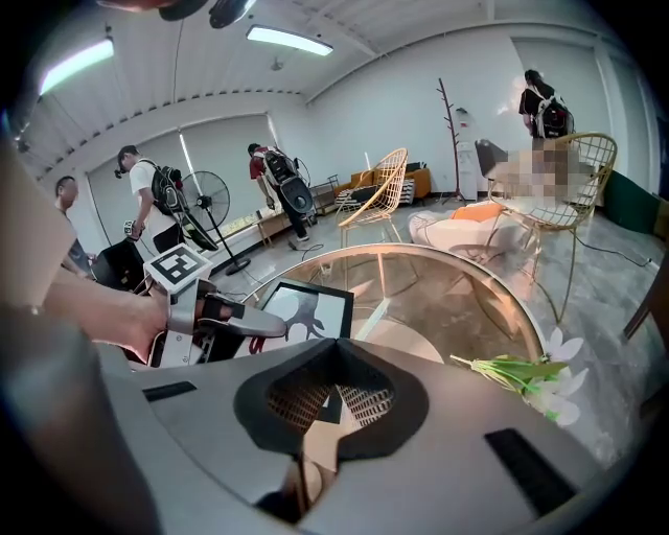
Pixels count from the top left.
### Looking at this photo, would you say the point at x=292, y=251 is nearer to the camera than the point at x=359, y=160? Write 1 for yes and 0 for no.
1

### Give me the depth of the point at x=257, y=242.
2.73 m

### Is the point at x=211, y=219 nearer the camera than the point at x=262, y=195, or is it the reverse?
the point at x=211, y=219

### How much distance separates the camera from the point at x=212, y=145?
1.98 m

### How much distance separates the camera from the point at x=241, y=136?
2.28 m

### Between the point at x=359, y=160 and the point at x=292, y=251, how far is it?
2.43 m

